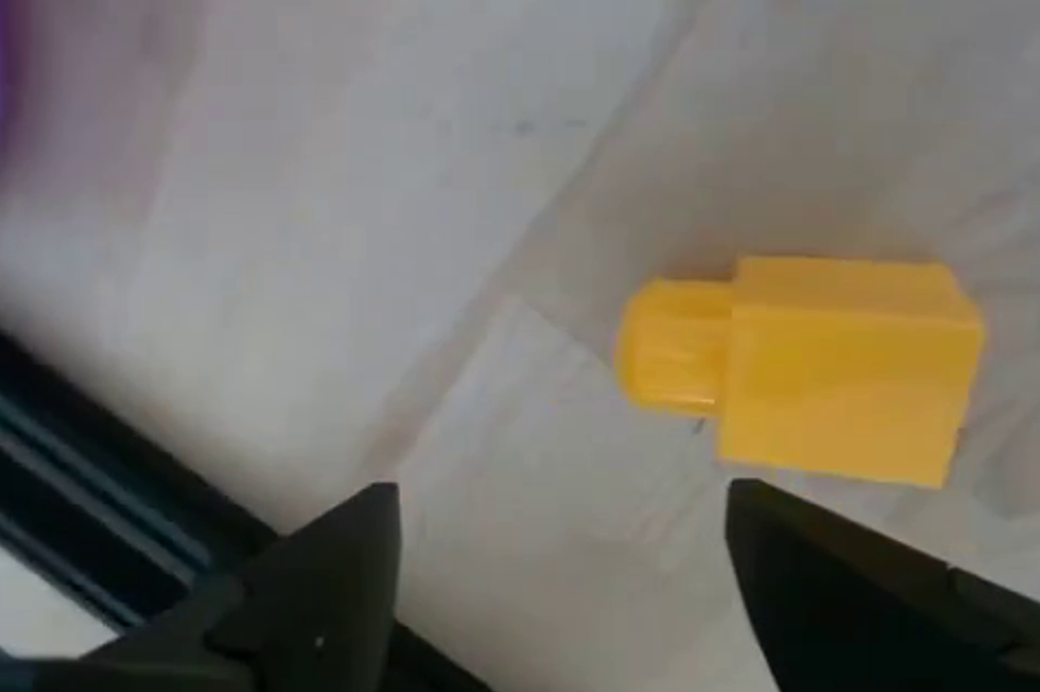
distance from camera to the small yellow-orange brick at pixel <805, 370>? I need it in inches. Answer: 4.7
